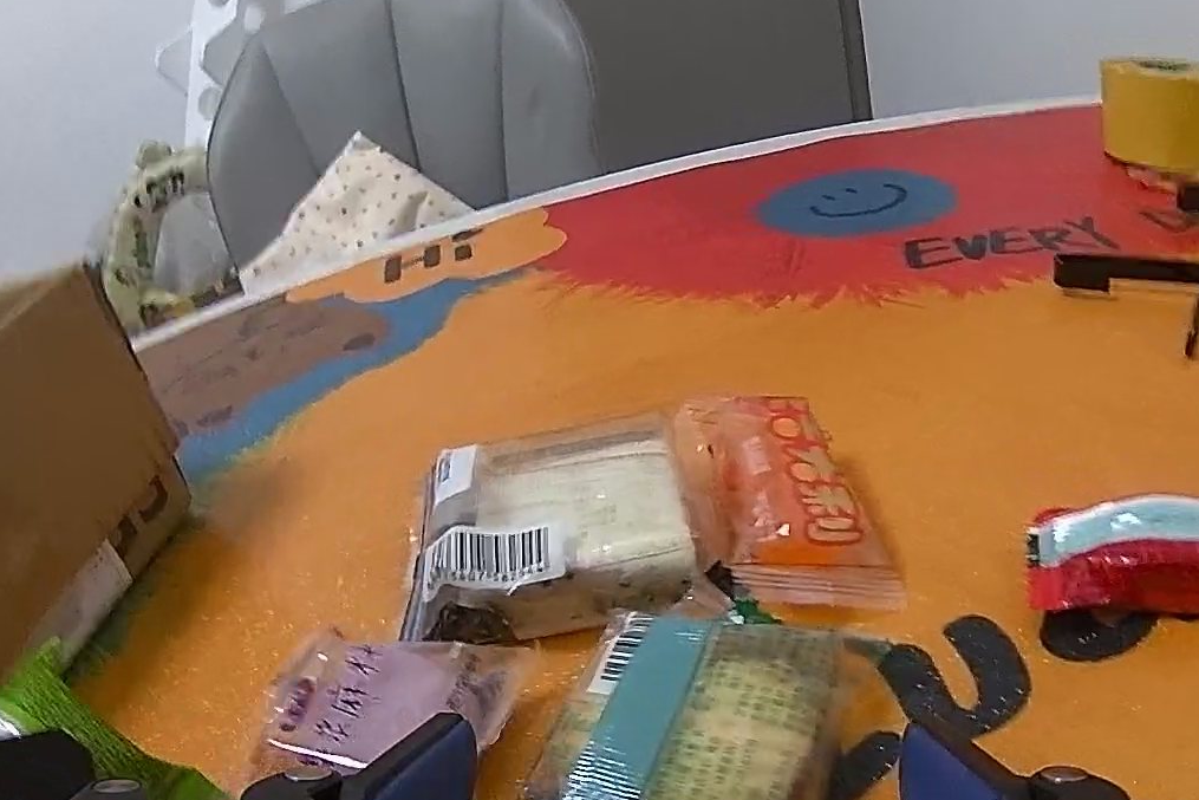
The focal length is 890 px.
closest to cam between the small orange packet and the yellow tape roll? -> small orange packet
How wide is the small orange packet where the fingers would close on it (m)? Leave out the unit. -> 0.032
